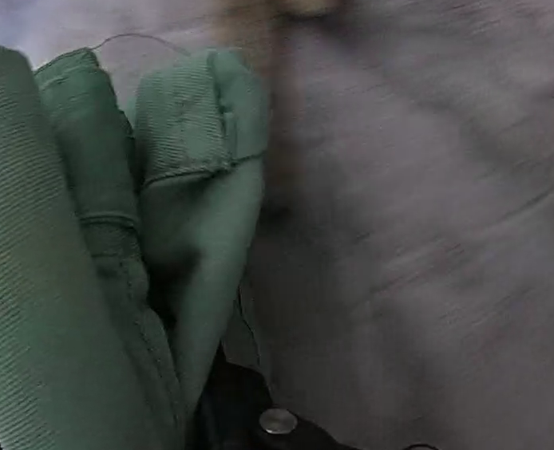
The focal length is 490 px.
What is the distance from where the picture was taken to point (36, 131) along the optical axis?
6.9 cm

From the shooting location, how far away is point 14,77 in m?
0.067

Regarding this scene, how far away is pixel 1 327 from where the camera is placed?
0.206ft

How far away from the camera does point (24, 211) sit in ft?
0.215

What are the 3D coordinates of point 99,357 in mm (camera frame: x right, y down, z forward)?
(-26, 21, 70)

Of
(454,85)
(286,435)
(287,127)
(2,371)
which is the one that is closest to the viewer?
(2,371)

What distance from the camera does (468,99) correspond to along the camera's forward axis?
0.112m

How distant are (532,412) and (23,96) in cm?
12.7

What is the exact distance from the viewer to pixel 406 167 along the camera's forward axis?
129 millimetres

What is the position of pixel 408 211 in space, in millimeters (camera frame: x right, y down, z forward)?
(35, -3, 129)

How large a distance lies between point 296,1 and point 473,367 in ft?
0.381

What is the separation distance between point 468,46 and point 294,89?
6.3 cm

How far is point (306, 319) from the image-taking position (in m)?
0.161

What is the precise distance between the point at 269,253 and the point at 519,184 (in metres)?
0.092

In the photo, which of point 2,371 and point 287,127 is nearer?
point 2,371

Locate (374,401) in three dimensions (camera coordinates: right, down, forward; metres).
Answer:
(0.032, 0.052, 0.140)

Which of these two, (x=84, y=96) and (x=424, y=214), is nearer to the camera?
(x=84, y=96)

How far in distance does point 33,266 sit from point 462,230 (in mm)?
96

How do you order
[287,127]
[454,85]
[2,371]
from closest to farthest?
[2,371] < [454,85] < [287,127]

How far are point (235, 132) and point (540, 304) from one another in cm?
8.1

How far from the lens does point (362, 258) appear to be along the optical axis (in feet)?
0.466

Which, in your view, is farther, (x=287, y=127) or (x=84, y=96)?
(x=287, y=127)

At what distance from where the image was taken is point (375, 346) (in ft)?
0.459
